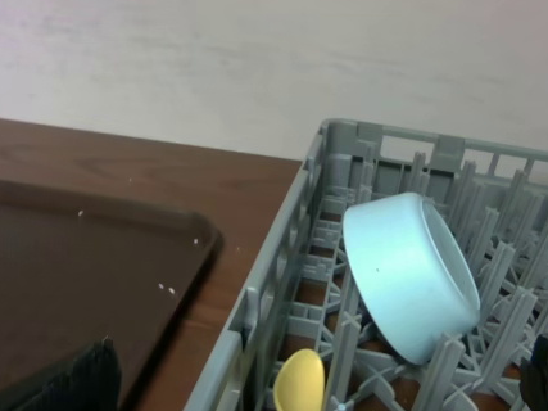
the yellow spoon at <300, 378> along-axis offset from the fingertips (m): 0.119
